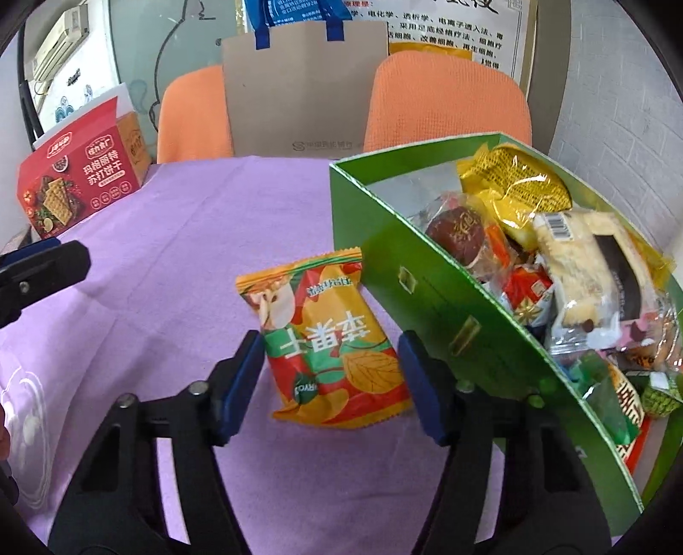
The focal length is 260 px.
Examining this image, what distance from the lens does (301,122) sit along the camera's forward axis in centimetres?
58.5

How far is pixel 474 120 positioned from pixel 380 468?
560mm

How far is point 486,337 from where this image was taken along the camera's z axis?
81 mm

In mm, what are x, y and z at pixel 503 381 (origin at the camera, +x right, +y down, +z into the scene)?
(67, 43, 77)

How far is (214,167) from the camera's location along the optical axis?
304mm

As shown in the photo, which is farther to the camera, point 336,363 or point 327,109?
point 327,109

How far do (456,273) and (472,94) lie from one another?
514 mm

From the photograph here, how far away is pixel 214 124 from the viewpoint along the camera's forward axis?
63.2 cm

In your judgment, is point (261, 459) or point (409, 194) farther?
point (409, 194)

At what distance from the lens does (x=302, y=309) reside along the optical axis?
13.3 cm

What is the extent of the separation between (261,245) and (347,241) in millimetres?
73

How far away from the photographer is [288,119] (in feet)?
1.910

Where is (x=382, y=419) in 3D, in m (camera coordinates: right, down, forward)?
(0.025, 0.072, 0.109)

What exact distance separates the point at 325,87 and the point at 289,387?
24.69 inches

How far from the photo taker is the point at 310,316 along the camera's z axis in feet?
0.433

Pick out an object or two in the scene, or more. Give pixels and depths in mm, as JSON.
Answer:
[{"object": "chip packet", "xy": [328, 346], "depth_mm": 123}, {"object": "purple counter", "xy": [192, 238], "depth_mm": 209}, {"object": "green box", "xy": [431, 308], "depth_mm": 108}]

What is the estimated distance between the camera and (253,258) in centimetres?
18.9

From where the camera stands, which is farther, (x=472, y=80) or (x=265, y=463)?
(x=472, y=80)
